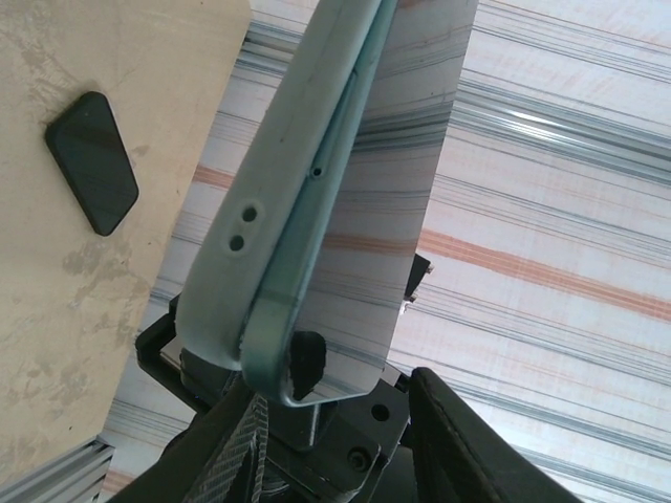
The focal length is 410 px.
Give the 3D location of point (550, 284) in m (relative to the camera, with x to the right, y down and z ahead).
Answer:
(0.378, 0.061, 0.699)

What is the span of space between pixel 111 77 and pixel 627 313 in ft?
2.724

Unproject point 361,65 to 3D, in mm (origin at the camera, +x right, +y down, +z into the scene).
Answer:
(6, -34, 75)

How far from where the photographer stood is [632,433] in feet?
2.189

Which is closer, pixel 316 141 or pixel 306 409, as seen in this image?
pixel 316 141

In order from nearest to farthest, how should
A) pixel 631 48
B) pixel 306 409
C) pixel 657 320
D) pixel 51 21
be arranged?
pixel 306 409 < pixel 51 21 < pixel 631 48 < pixel 657 320

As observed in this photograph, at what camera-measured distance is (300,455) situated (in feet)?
0.423

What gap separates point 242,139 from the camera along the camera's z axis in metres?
0.731

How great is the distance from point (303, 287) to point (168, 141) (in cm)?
54.4

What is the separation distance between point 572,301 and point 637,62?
37.3cm

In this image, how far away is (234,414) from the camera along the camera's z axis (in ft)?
0.257

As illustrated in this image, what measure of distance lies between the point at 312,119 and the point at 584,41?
629 millimetres

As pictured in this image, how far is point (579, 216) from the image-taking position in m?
0.714

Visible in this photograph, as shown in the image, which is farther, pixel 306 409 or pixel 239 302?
pixel 306 409

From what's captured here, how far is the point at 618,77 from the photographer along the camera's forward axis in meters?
0.577

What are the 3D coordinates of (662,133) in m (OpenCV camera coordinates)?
(0.543, -0.189, 0.664)

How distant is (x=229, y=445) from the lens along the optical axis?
7.2 centimetres

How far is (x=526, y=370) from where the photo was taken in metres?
0.681

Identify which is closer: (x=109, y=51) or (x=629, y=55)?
(x=109, y=51)

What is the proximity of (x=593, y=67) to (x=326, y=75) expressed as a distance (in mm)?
666

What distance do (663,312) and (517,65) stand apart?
0.489 m

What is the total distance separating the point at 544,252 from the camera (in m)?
0.706

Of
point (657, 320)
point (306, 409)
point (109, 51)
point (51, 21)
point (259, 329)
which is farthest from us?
point (657, 320)
